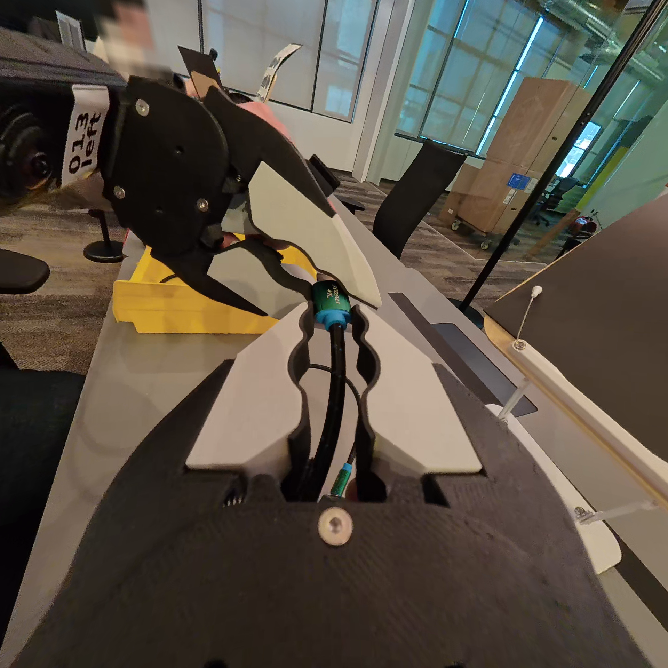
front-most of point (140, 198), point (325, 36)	point (140, 198)
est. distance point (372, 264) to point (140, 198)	2.5 feet
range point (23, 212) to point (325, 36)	14.4 feet
